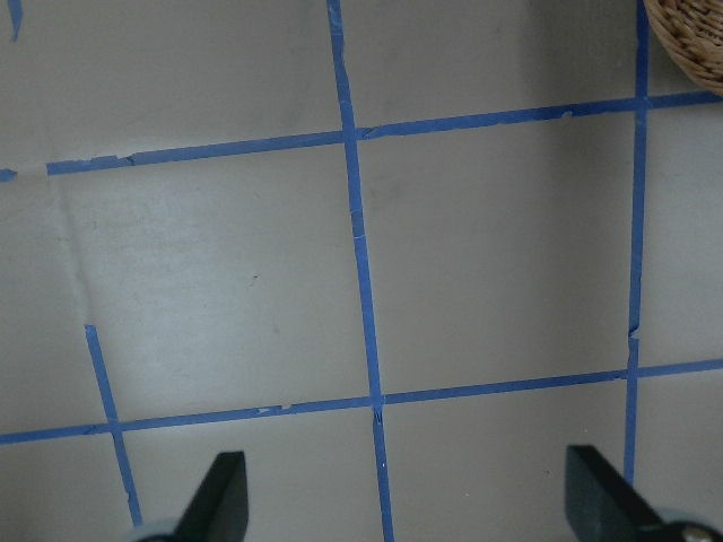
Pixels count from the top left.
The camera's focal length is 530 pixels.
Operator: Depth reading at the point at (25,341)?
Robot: Roughly 46.6 cm from the viewpoint.
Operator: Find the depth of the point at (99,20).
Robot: It's 40.0 cm away.
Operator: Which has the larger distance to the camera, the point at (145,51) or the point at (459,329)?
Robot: The point at (459,329) is deeper.
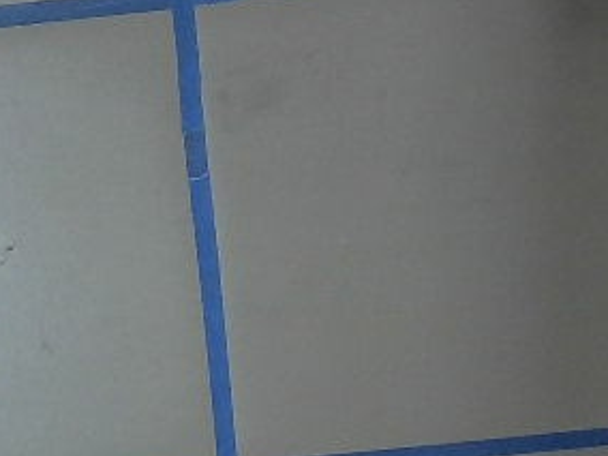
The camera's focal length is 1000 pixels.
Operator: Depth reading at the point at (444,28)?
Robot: Roughly 45.3 cm from the viewpoint.
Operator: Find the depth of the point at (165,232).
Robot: It's 46.7 cm away.
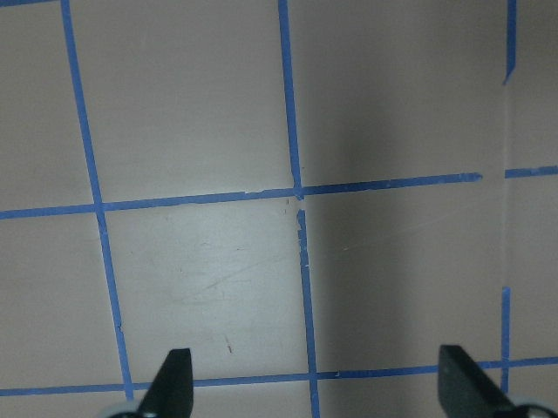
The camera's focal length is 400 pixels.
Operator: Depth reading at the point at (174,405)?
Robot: Roughly 12.3 cm from the viewpoint.
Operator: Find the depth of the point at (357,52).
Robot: It's 43.9 cm away.
